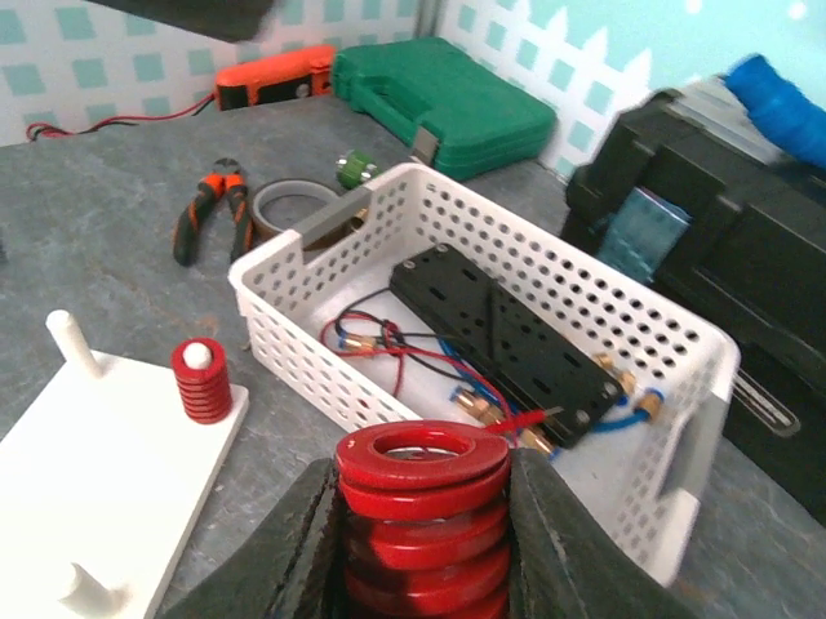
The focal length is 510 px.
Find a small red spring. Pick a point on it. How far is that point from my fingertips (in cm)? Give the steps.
Where the fingertips would meet: pixel (407, 485), depth ≈ 9.6 cm
Small red spring: pixel (200, 381), depth ≈ 28.9 cm
Ahead = object depth − fingertip depth = 28.9 − 9.6 = 19.3 cm
Right of the fingertips ≈ -11.5 cm
Down from the fingertips ≈ 0.8 cm
Distance = √(ahead² + right² + down²) = √(19.3² + (-11.5)² + 0.8²) = 22.5 cm
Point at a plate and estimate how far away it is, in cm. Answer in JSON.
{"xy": [116, 477], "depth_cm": 29.5}
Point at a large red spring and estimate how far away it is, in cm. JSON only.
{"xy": [422, 516], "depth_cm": 7.3}
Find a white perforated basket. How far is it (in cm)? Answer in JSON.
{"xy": [310, 348], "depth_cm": 30.3}
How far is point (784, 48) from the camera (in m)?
0.446
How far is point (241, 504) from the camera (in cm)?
31.1
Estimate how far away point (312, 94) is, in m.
0.674
